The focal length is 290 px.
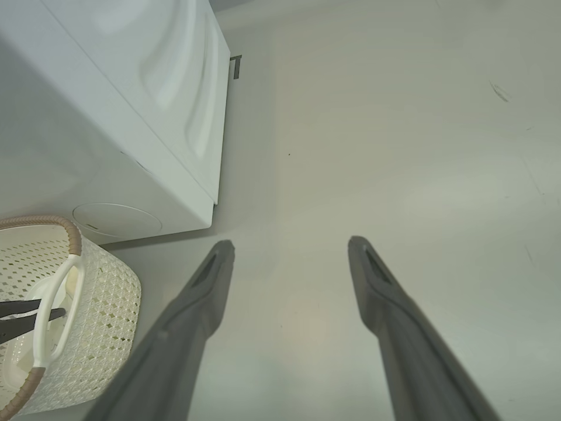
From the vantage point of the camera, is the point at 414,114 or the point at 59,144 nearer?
the point at 59,144

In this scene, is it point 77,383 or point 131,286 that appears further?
point 131,286

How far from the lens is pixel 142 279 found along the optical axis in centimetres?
45.1

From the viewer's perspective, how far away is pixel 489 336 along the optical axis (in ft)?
0.971

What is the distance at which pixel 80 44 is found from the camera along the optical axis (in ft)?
0.774

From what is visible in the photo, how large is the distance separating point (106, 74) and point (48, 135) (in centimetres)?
7.5

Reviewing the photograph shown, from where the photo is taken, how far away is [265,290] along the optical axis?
1.290ft

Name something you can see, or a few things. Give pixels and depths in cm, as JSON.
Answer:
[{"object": "washing machine", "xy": [93, 88], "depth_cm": 24.6}]

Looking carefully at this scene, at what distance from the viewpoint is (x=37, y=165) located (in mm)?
285

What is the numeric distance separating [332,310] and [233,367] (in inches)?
5.68

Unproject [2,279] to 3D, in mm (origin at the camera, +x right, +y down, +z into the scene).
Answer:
(-422, 105, 432)

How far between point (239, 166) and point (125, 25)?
25.0cm

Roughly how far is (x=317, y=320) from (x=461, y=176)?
0.279m

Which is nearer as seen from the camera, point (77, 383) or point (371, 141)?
point (77, 383)

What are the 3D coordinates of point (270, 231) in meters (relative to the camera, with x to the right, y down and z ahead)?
(-0.015, 0.030, 0.429)

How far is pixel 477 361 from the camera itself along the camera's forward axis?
0.289 meters

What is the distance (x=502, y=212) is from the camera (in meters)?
0.352

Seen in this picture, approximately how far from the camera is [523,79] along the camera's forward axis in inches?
16.86
